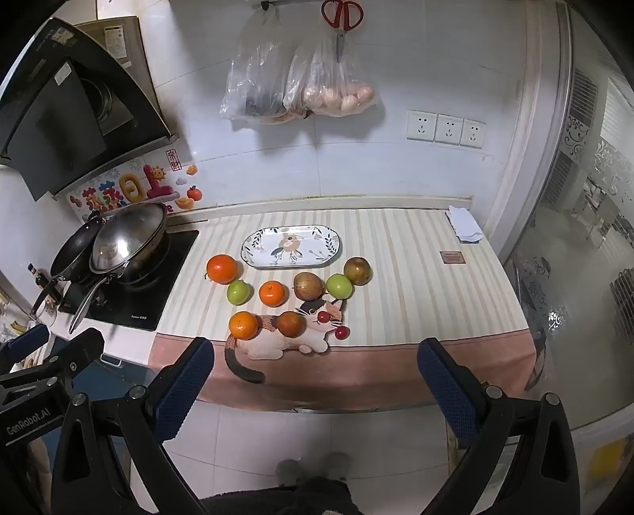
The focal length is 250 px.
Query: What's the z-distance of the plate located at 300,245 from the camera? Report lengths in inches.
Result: Roughly 27.3 inches.
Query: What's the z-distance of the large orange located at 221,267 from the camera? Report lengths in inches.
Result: Roughly 23.6 inches.
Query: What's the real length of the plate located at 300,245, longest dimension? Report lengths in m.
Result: Roughly 0.281 meters.
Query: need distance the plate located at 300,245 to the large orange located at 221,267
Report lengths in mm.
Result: Roughly 229 millimeters.
